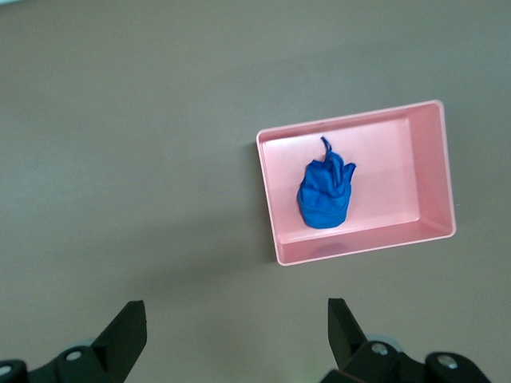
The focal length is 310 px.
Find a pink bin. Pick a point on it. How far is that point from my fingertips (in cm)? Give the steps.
Where the fingertips would meet: at (237, 305), depth: about 16.4 cm
Pink bin: at (396, 145), depth: about 61.8 cm
Ahead = object depth - fingertip depth = 61.8 - 16.4 = 45.4 cm
Right of the fingertips: about 29.0 cm
Down from the fingertips: about -15.5 cm
Straight-line distance = sqrt(ahead^2 + right^2 + down^2) = sqrt(45.4^2 + 29.0^2 + (-15.5)^2) = 56.1 cm
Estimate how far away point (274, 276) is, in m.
0.649
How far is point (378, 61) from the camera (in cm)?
60.0
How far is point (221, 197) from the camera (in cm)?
63.0
